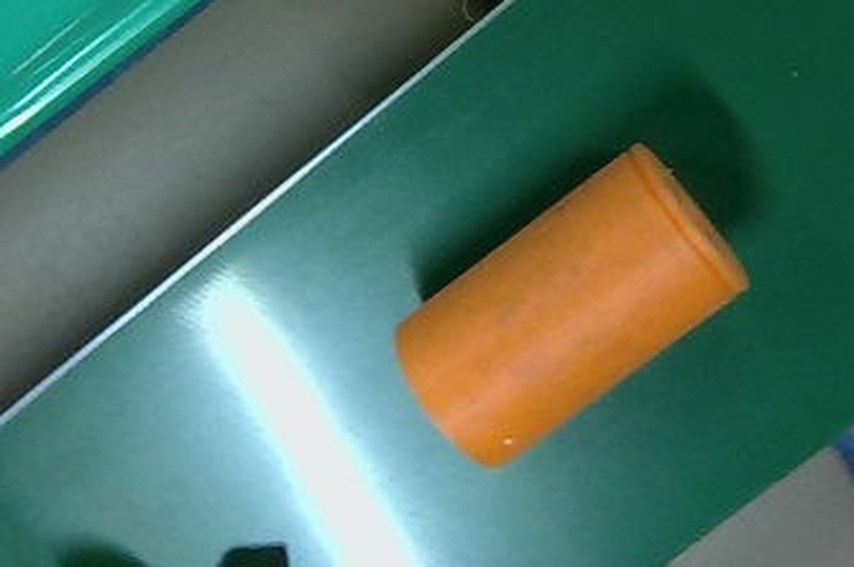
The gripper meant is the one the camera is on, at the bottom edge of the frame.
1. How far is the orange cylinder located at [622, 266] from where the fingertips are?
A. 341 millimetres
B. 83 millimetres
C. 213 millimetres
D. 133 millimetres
D
